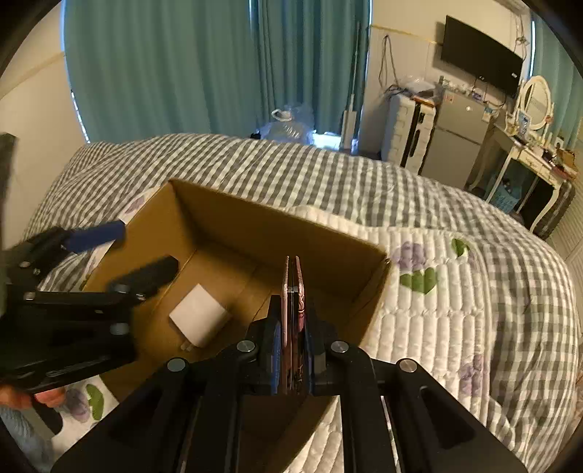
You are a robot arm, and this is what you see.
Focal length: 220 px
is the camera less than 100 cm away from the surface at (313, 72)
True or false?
false
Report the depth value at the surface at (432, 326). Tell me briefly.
Around 17.9 cm.
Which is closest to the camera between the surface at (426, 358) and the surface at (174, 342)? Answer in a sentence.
It's the surface at (426, 358).
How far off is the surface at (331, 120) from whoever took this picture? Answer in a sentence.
I'd say 181.0 cm.
